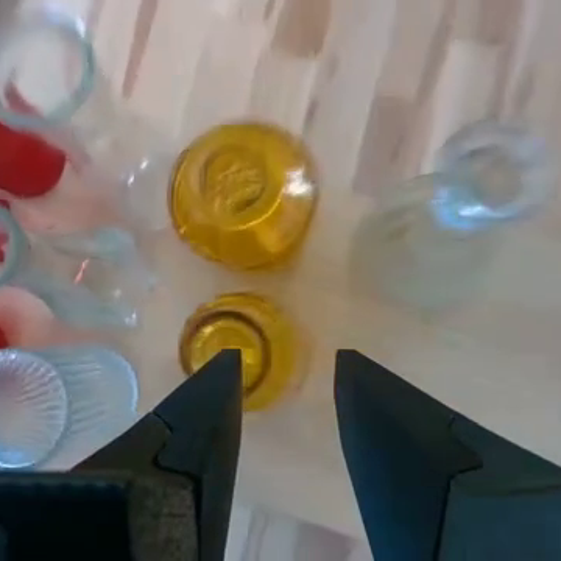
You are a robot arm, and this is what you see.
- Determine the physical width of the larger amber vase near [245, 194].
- about 2.7in
